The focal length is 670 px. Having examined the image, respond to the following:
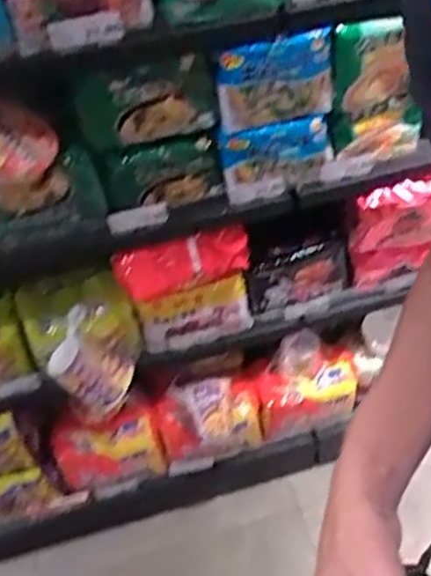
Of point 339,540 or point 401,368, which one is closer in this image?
point 339,540

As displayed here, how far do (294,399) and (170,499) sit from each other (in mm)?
387

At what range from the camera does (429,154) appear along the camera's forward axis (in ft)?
3.641

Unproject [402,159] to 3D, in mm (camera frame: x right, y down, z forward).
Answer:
(313, -213, 1108)

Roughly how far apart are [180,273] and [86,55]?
38.1 centimetres

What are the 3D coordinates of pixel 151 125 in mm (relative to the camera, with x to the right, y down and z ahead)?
(-86, -225, 956)

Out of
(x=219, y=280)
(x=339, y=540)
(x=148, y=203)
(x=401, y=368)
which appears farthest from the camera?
(x=219, y=280)

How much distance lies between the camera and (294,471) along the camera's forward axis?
5.062 ft

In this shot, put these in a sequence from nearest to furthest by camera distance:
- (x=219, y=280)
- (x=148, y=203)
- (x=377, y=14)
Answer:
(x=377, y=14) < (x=148, y=203) < (x=219, y=280)

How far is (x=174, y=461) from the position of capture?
140.0 cm

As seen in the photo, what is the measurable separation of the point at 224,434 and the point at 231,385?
100 millimetres

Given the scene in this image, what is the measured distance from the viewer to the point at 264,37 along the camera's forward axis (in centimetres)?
89.4

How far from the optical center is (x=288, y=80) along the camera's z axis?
955 mm

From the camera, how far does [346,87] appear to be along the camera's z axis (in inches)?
38.95

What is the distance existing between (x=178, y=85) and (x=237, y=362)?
0.732 m

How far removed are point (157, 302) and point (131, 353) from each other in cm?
10.7

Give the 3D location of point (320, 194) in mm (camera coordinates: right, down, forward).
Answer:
(176, -155, 1114)

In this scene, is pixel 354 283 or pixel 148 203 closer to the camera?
pixel 148 203

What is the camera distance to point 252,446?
1461 millimetres

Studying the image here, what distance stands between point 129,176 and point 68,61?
204 millimetres

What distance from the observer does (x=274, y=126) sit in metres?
1.013

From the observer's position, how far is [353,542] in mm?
405

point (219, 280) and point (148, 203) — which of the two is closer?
point (148, 203)
